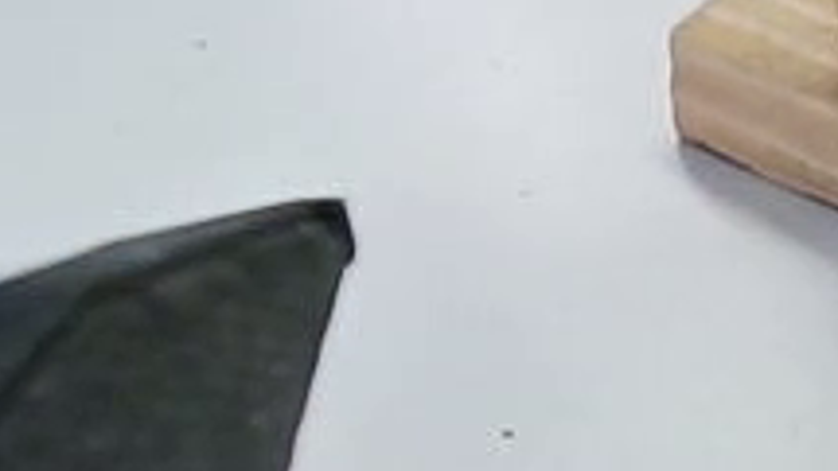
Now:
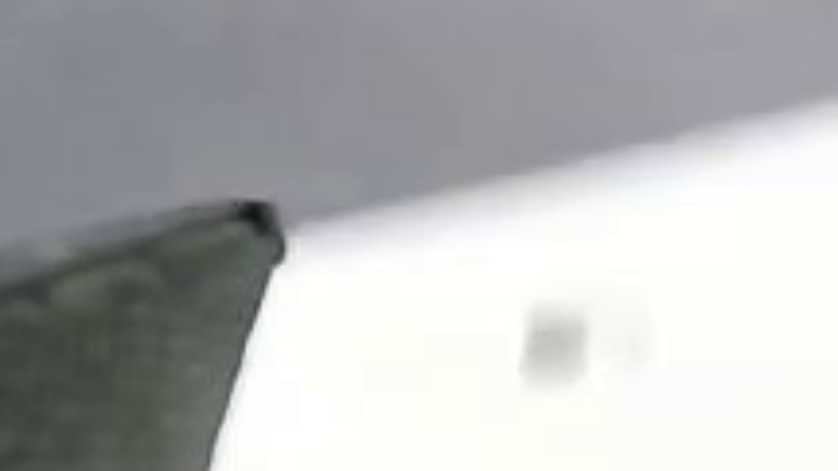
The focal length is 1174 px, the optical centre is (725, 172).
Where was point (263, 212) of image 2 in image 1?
on the gripper
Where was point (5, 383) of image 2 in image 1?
on the gripper
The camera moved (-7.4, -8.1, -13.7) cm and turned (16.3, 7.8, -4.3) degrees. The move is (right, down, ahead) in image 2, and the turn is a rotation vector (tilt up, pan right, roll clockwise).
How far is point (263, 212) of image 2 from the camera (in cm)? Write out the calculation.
Match in image 1: it moves with the camera, so can't triangulate
Depth ≈ 9.6 cm
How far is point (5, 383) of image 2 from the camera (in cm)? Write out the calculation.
Match in image 1: it moves with the camera, so can't triangulate
Depth ≈ 6.4 cm
